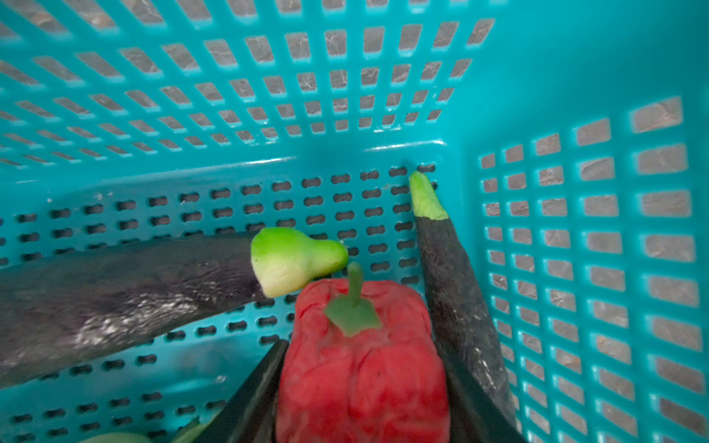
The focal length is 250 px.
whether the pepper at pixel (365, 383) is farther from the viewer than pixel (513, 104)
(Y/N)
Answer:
N.
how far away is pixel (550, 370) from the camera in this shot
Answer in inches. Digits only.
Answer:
4.0
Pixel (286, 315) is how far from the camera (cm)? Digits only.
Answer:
12.8
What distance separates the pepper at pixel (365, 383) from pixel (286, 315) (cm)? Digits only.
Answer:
7.2
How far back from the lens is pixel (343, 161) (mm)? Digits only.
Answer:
129
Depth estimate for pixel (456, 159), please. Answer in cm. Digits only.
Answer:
13.0
